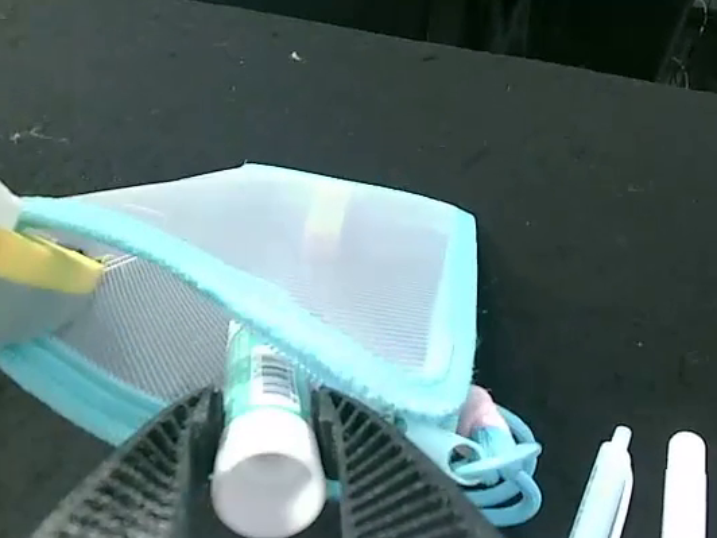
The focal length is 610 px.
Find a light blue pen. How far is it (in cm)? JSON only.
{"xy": [599, 523], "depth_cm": 20.2}
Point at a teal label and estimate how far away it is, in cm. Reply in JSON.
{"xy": [281, 394], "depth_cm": 12.9}
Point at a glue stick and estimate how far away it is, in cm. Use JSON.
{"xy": [270, 476], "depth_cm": 11.4}
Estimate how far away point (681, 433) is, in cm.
23.5
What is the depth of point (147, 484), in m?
0.096
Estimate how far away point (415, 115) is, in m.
0.368
